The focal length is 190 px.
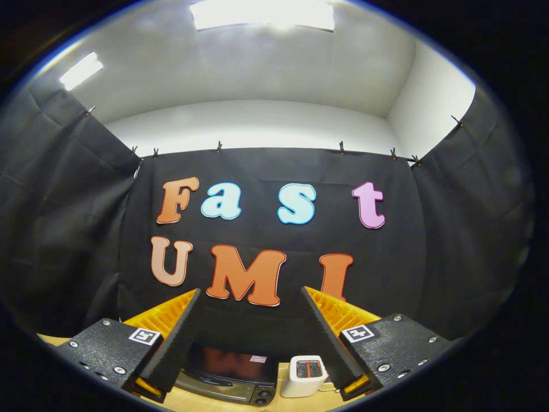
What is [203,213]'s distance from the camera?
3.041 ft

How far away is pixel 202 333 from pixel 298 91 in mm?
2998

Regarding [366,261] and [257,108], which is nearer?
[366,261]

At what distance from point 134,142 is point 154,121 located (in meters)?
0.513

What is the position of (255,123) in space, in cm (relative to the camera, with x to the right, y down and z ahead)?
(-19.6, -114.9, 207.6)

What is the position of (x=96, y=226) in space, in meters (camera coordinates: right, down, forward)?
(-0.992, 0.124, 0.695)

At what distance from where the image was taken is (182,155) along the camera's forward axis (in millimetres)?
1174

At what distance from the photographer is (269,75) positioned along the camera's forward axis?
1821 mm

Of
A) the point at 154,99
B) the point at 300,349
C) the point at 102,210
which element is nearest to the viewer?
the point at 300,349

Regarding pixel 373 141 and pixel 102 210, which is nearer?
pixel 102 210

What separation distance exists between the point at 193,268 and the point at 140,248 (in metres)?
0.374

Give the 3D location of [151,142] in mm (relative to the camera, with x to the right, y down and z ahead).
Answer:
(-1524, -955, 1877)

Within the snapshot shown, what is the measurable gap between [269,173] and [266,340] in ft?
3.183

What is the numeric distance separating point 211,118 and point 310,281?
92.37 inches

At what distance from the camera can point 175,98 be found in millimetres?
1979

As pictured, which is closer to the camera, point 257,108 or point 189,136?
point 189,136

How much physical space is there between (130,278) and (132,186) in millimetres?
721

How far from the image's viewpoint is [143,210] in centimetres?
94.6

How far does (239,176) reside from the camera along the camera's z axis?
3.406 ft

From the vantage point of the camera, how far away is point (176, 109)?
220.3cm

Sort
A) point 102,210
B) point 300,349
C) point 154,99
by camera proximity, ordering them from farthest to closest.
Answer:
point 154,99 > point 102,210 > point 300,349

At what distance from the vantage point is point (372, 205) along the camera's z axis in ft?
3.025

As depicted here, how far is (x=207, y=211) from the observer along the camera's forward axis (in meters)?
0.932
